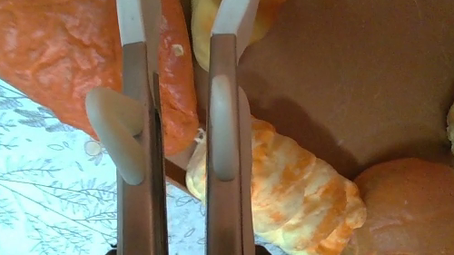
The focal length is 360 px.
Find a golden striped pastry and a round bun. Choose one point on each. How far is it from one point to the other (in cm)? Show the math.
Golden striped pastry: pixel (309, 210), depth ≈ 19.6 cm
Round bun: pixel (409, 246), depth ≈ 21.2 cm
Offset in the image plane ≈ 7.2 cm
Depth offset = 21.2 - 19.6 = 1.6 cm
Total distance = √(offset in the image plane² + depth offset²) = √(7.2² + 1.6²) = 7.4 cm
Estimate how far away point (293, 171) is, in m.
0.188
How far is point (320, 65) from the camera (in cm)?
22.2
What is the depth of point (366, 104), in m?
0.234
